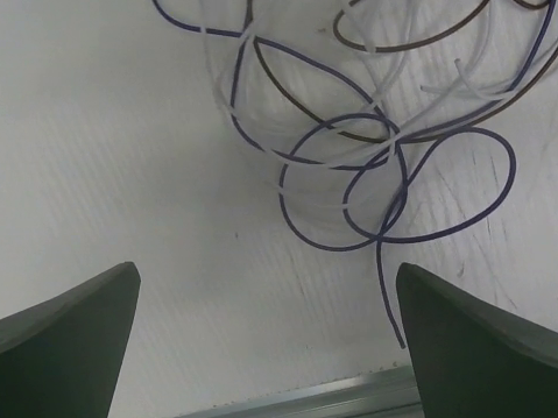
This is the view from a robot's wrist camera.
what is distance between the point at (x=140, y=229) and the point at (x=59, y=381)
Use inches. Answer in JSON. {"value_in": 5.1}
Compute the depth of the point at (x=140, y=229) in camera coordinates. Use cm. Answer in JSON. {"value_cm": 22.0}
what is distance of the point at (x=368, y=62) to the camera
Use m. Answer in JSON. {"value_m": 0.188}
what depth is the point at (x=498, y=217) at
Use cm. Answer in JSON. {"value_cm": 19.7}
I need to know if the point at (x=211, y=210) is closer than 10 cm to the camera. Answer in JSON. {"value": false}
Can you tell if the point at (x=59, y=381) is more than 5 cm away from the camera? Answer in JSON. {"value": true}
